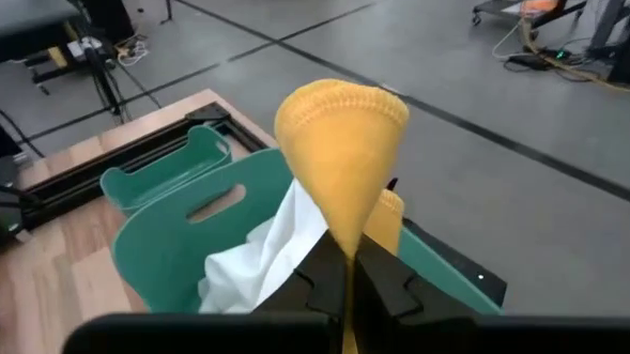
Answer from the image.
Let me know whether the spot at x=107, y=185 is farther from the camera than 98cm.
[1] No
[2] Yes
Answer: [1]
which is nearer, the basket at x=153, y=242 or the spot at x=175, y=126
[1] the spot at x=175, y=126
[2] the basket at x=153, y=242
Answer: [2]
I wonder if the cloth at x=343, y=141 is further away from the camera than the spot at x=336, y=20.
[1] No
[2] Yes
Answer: [1]
